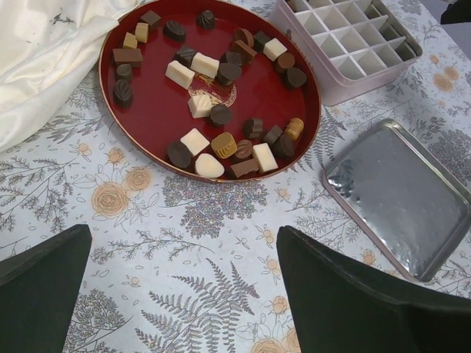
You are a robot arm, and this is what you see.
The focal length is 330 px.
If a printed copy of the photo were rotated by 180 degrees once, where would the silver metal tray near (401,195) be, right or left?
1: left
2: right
1: left
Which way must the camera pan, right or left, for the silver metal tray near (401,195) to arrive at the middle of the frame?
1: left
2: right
2: right
